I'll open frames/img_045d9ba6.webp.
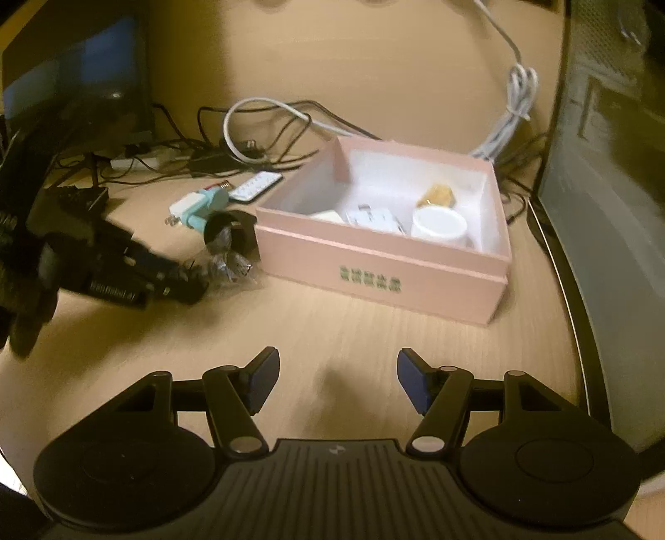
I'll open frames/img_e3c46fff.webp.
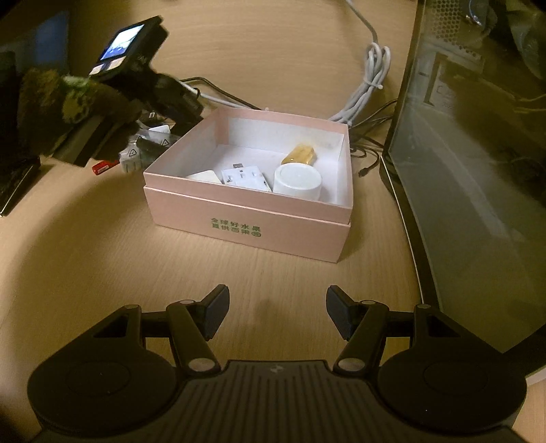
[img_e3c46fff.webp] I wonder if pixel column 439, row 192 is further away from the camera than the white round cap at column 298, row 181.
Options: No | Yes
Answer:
No
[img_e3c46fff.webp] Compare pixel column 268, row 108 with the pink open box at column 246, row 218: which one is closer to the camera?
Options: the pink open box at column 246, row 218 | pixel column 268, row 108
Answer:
the pink open box at column 246, row 218
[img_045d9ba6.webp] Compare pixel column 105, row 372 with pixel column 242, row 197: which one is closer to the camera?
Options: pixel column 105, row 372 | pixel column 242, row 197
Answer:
pixel column 105, row 372
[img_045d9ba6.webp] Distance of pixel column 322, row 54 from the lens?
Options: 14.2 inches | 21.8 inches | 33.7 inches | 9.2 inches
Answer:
14.2 inches
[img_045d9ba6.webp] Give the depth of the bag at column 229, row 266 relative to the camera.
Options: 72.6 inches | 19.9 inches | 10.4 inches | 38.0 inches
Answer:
10.4 inches
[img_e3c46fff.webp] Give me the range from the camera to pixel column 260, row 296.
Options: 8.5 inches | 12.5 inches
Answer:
8.5 inches
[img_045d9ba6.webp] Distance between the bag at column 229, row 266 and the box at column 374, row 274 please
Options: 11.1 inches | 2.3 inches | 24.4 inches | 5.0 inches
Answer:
5.0 inches
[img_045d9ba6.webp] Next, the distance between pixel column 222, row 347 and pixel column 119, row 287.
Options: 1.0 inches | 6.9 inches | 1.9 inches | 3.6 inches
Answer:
3.6 inches
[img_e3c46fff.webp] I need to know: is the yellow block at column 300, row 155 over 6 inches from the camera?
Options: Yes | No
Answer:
Yes
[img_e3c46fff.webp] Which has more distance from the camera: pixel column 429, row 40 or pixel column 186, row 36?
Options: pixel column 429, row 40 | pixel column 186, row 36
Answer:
pixel column 186, row 36
